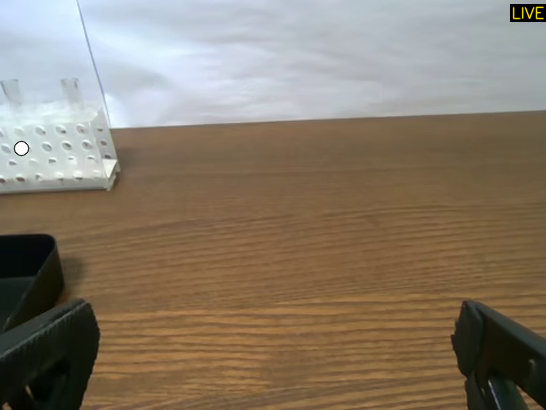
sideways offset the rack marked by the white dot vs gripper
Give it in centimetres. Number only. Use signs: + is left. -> 28.7
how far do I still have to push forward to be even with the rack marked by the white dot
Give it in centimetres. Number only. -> 31.4
